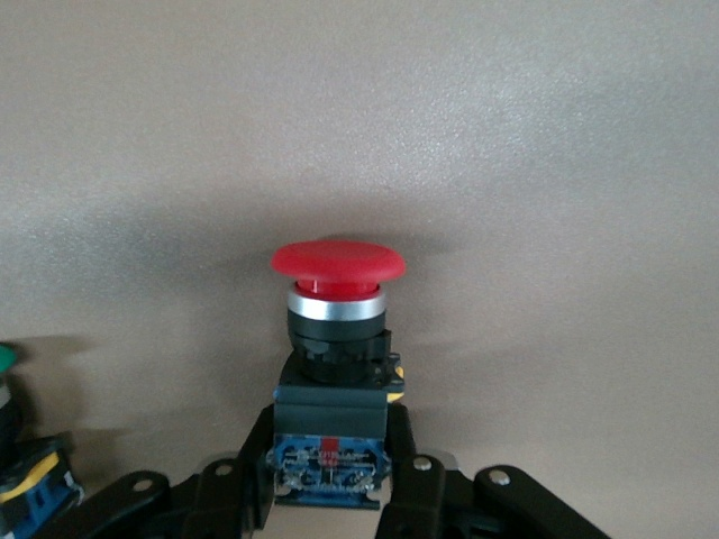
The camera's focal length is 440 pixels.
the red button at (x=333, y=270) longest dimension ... 1.5 inches
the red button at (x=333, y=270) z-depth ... 4.8 inches
